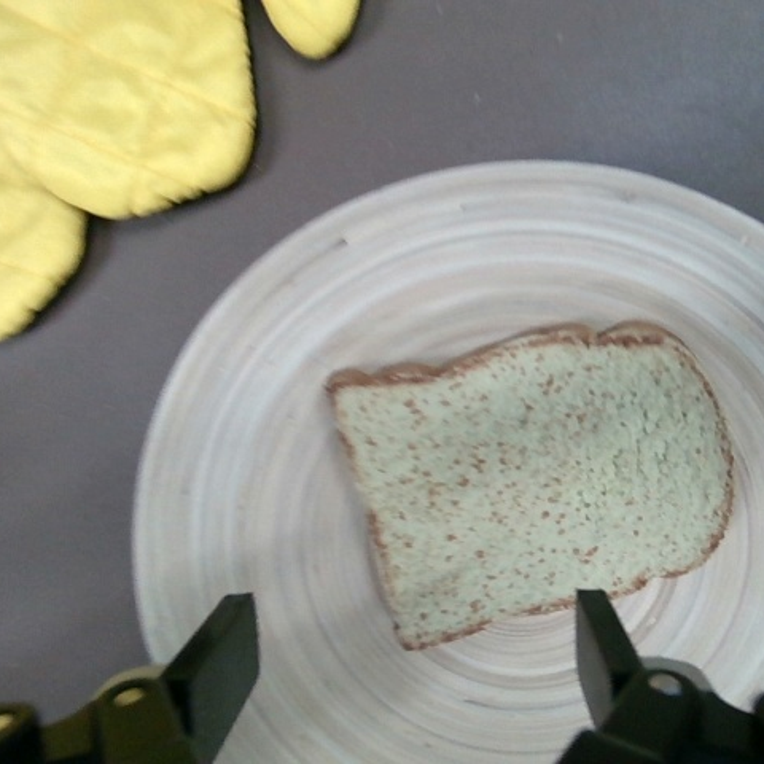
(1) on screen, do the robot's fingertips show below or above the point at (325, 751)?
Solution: The robot's fingertips appear above the point at (325, 751) in the image.
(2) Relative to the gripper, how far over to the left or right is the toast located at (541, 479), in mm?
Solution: It comes to 44 millimeters right.
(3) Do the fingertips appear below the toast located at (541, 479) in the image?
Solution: Yep.
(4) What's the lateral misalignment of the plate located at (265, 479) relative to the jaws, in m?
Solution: Maybe 0.063 meters left.
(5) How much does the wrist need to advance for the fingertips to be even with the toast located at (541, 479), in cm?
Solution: Approx. 7.4 centimeters.
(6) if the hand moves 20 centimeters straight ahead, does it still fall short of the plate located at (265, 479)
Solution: Nope
